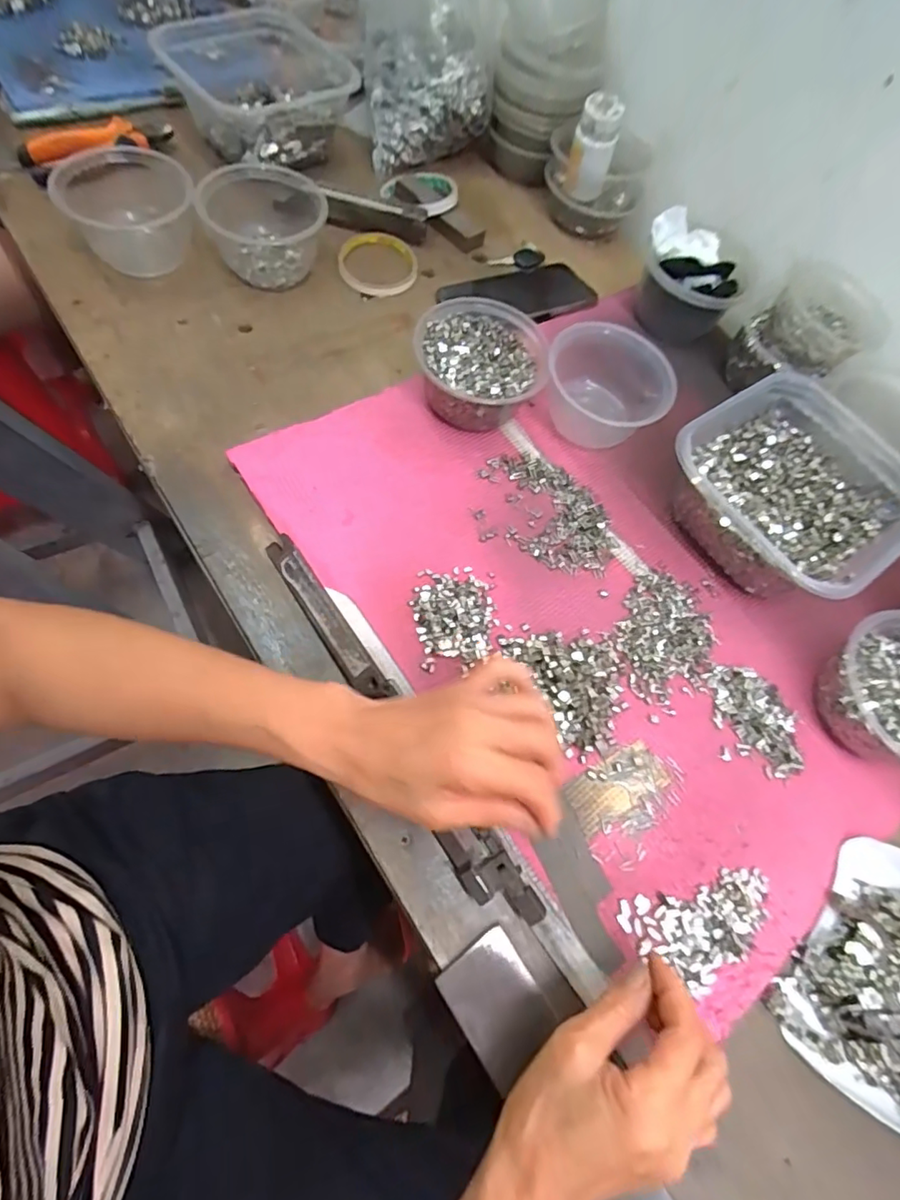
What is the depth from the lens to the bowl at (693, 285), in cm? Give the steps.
Opposite edges: (681, 205), (681, 346)
Physical size parallel to the image plane ~ 14.5 cm
Apparent size = 346 - 205 = 141 px
Focal length ~ 550 px
Distance from the camera = focal length * physical size / apparent size = 550 * 14.5 / 141 = 56.6 cm
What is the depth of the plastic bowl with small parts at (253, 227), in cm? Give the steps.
Opposite edges: (195, 210), (328, 210)
Physical size parallel to the image plane ~ 12.9 cm
Apparent size = 328 - 195 = 133 px
Distance from the camera = focal length * physical size / apparent size = 550 * 12.9 / 133 = 53.3 cm
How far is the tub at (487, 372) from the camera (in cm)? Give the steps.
Opposite edges: (479, 297), (479, 432)
Physical size parallel to the image plane ~ 12.0 cm
Apparent size = 432 - 297 = 135 px
Distance from the camera = focal length * physical size / apparent size = 550 * 12.0 / 135 = 48.9 cm
